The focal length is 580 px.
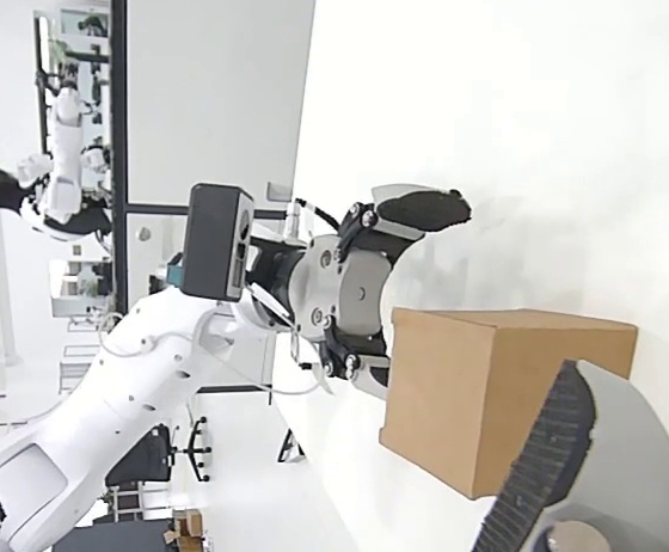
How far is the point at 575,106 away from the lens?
331 millimetres

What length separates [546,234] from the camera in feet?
1.124

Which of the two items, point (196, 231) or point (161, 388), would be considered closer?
point (196, 231)

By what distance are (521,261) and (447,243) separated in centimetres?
8.4

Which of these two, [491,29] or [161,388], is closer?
[491,29]

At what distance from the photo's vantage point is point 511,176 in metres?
0.377

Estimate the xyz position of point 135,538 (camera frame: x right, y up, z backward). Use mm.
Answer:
(-1728, -2219, -4422)

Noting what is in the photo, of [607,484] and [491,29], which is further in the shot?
[491,29]

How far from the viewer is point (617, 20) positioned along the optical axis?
30.8 cm

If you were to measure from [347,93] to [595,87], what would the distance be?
333 mm

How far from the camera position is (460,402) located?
0.262 metres

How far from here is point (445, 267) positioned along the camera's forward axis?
43.7cm

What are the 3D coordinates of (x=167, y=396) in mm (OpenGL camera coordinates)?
(-162, -114, -517)

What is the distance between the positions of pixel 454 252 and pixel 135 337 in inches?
11.19

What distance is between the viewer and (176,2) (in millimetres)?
875

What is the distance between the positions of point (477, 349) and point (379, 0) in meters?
0.413

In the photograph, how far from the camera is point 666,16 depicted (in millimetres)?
282

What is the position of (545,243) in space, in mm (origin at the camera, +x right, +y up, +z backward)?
(115, 16, -344)

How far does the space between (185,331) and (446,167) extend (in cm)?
25.3

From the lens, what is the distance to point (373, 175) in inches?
21.89

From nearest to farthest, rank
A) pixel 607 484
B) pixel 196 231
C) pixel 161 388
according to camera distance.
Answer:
pixel 607 484 → pixel 196 231 → pixel 161 388

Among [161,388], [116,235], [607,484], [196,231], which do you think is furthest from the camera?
[116,235]

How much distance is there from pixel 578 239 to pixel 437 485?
21.2 centimetres
